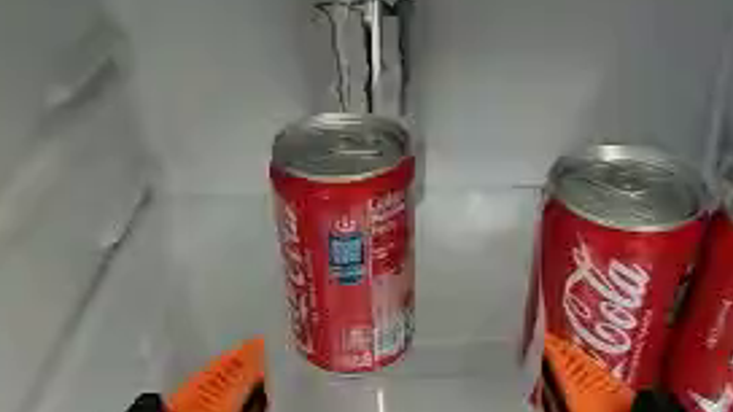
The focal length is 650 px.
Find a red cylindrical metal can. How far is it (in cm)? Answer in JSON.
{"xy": [338, 165], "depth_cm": 23.9}
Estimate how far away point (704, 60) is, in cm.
39.7
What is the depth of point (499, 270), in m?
0.422
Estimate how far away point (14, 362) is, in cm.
26.6
